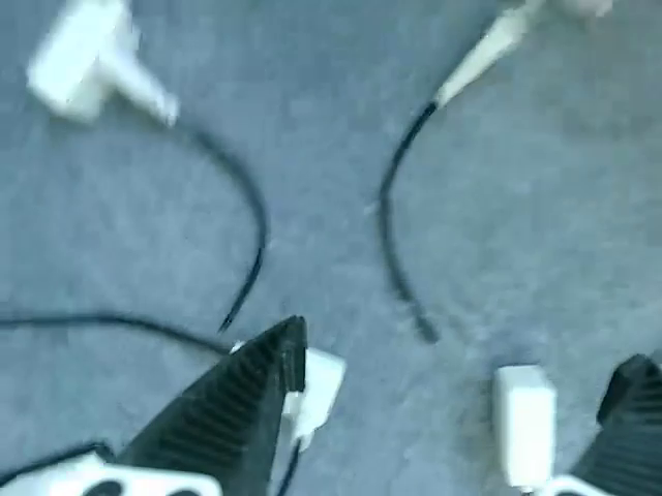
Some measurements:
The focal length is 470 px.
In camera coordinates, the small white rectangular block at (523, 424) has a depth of 21cm.
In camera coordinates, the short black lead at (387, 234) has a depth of 23cm.
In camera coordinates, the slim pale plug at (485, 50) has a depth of 22cm.
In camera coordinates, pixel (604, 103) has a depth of 22cm.
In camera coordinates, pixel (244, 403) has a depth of 10cm.
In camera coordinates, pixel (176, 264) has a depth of 24cm.
